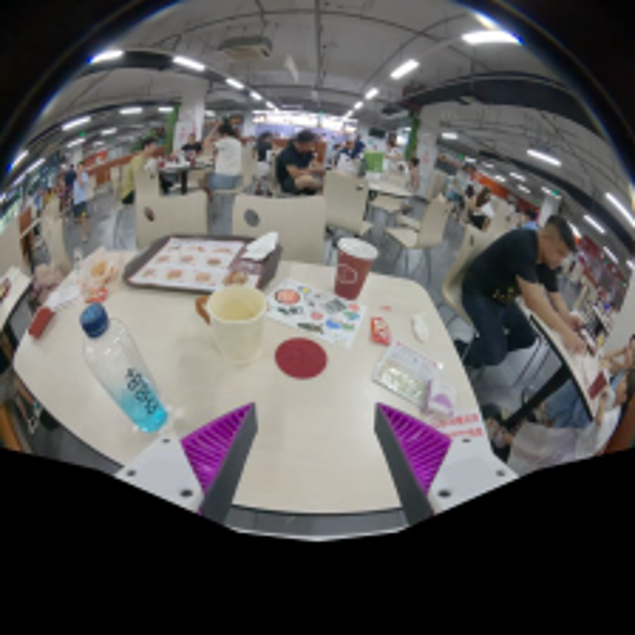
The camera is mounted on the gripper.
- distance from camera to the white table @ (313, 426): 13 in.
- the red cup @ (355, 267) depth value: 20 in.
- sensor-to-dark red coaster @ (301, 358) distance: 16 in.
